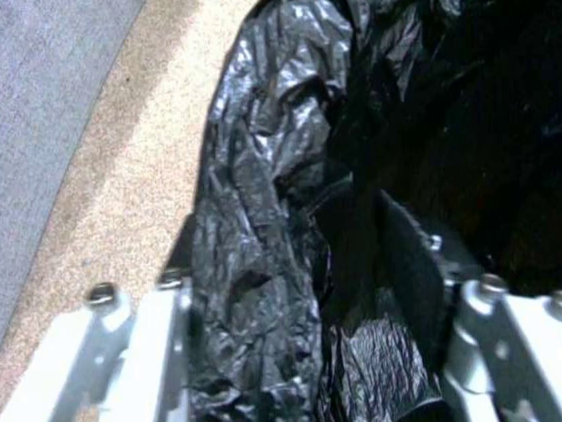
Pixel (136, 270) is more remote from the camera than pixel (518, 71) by 151 millimetres.
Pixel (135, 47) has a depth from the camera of 380 millimetres.
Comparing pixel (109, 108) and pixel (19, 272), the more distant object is pixel (109, 108).
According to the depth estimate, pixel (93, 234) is 340 millimetres from the camera.
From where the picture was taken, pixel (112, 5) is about 343 millimetres away.
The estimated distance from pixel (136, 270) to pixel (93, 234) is 55 millimetres.
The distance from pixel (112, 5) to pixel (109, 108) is 80 millimetres.
